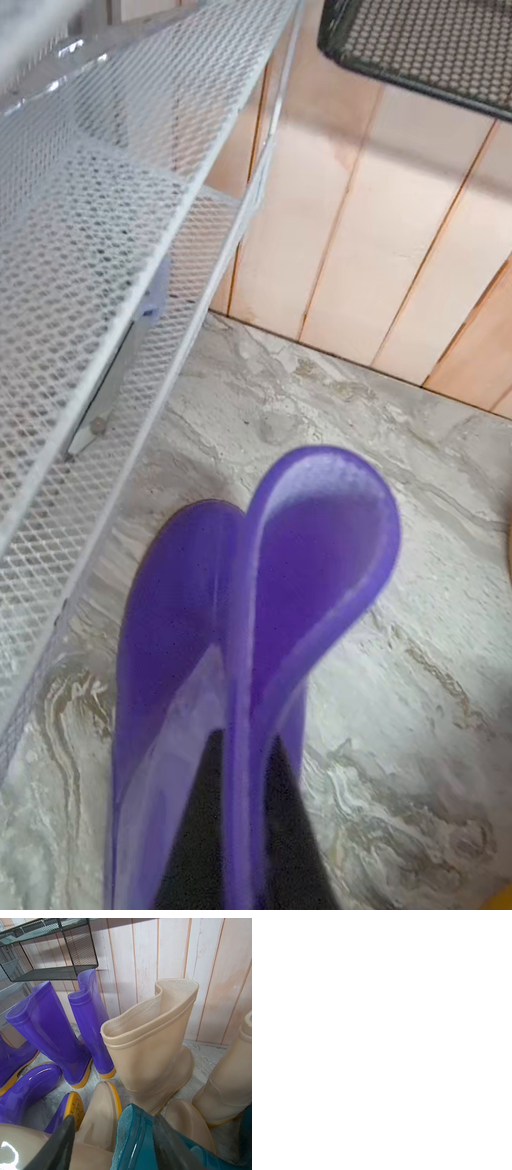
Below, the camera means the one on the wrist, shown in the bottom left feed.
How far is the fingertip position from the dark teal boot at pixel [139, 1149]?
roughly 85 mm
